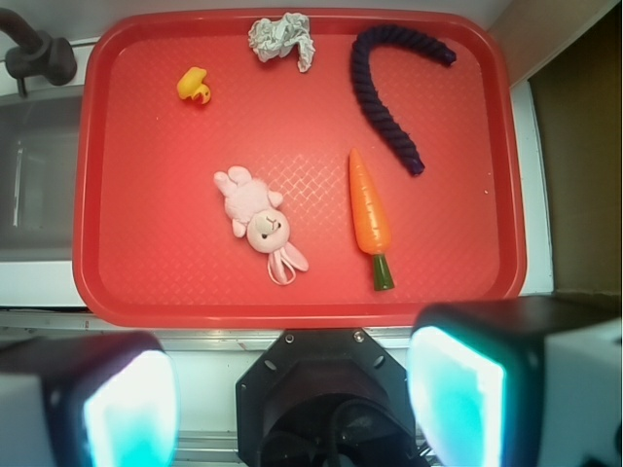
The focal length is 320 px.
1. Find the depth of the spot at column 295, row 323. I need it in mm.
272
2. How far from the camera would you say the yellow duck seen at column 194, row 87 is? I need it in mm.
282
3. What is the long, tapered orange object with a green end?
It is a toy carrot.
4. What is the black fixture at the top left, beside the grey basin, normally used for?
Running water
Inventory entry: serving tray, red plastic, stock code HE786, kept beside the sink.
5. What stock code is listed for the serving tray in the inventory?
The stock code listed for the serving tray is HE786.
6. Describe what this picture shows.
A red tray seen from above holds a pink plush bunny, a carrot, a dark piece of rope, a crumpled pale wad and a small yellow toy, with dark gripper parts at the bottom of the view.
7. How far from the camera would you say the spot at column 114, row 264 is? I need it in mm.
284
